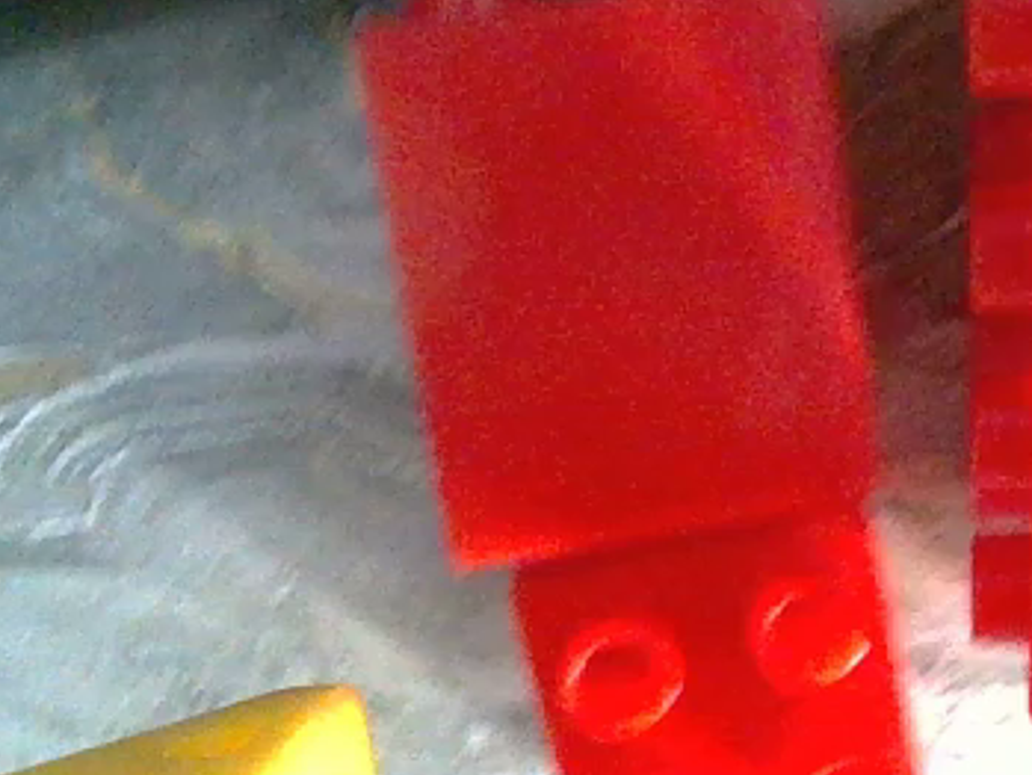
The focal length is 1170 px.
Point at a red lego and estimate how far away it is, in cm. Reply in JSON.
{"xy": [610, 161], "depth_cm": 7.9}
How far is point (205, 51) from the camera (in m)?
0.105
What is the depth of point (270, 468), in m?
0.112
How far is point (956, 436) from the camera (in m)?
0.118
